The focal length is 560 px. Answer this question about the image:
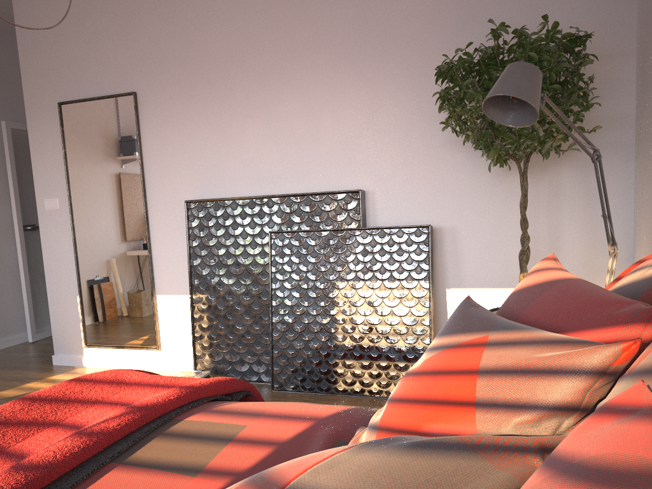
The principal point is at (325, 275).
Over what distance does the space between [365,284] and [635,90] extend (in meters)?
1.78

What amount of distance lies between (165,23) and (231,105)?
74 centimetres

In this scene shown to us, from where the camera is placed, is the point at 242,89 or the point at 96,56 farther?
the point at 96,56

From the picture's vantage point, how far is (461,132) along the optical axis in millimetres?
2786

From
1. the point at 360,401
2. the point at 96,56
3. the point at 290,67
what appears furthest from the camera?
the point at 96,56

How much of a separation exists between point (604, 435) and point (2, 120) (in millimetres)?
5920

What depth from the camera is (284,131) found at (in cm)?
364

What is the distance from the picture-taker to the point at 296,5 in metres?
3.49

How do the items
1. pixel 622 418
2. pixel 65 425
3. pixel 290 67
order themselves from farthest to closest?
pixel 290 67
pixel 65 425
pixel 622 418

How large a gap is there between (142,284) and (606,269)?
3075 mm

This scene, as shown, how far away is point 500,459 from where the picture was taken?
0.84m

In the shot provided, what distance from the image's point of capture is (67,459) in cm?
132

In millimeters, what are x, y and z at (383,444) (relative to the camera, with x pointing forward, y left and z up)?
(851, -87, -255)

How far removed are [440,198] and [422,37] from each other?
94 cm

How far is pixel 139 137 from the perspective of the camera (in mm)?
3973

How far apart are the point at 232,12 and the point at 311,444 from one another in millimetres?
3088

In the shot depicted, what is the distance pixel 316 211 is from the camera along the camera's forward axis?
3548 millimetres

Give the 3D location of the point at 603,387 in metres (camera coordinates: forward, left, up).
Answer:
(1.04, -0.51, -0.21)

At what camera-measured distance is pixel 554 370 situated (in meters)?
1.04

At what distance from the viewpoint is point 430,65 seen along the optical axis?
3.28 m

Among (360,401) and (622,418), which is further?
(360,401)

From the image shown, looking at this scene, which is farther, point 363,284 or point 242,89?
point 242,89

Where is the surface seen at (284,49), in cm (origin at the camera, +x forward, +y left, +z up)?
(356, 26, 142)
